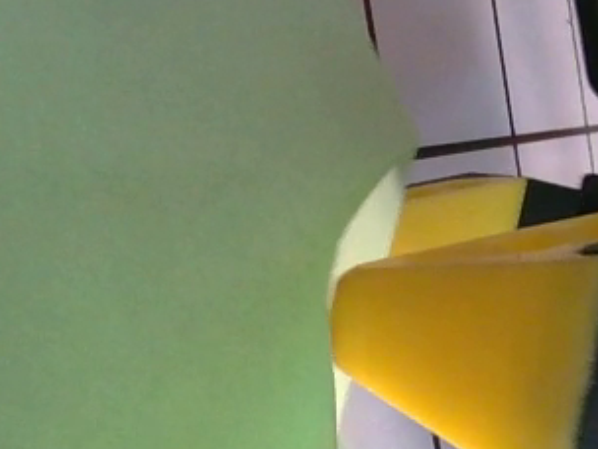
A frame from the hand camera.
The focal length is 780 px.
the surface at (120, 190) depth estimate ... 158 mm
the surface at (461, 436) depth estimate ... 110 mm
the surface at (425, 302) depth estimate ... 113 mm
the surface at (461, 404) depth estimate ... 110 mm
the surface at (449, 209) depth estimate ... 169 mm
